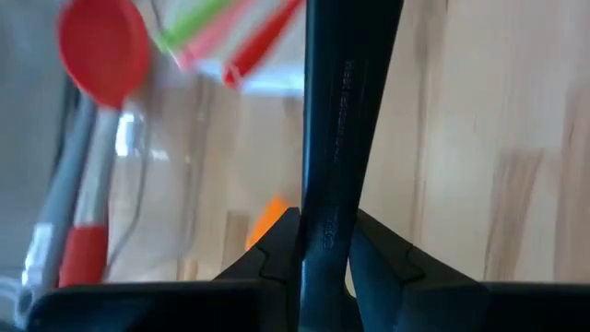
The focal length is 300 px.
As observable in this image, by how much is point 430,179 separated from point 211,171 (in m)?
0.197

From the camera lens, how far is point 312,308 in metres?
0.098

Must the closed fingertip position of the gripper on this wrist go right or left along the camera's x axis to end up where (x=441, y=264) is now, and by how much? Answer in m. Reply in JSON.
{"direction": "right", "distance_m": 0.022}

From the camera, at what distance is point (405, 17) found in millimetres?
253

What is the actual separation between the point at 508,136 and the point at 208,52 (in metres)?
0.233

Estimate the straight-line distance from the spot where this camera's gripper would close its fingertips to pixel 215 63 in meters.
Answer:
0.150

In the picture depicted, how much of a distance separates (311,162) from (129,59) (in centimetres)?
24.9

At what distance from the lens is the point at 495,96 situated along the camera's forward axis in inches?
9.14

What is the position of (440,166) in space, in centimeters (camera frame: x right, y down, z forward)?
(11.5, -0.2, 23.9)

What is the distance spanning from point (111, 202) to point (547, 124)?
0.405 metres

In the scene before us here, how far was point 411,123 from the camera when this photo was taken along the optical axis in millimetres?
247

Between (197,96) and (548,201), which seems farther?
(197,96)

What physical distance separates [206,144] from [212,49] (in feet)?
0.350

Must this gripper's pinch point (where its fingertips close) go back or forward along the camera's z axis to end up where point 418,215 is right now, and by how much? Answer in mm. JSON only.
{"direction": "forward", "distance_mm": 132}

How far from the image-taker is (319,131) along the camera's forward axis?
0.070 meters

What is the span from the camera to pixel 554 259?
0.216 metres

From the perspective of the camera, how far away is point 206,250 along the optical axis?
286mm

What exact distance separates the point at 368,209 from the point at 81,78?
26.0 centimetres

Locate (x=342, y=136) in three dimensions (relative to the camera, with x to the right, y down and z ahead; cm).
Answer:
(1.1, -0.8, 7.0)

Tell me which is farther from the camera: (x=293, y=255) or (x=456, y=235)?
(x=456, y=235)

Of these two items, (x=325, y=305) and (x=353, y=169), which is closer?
(x=353, y=169)

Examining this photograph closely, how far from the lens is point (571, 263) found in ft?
0.701

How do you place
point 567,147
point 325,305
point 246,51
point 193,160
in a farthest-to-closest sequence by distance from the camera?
1. point 193,160
2. point 567,147
3. point 246,51
4. point 325,305

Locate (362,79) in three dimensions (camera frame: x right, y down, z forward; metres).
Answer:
(0.014, -0.019, 0.062)

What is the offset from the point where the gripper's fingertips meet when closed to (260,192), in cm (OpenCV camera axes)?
(-4.4, 0.3, 16.6)

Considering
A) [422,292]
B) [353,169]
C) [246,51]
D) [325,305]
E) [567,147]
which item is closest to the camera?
[422,292]

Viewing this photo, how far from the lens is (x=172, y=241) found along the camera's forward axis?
11.64 inches
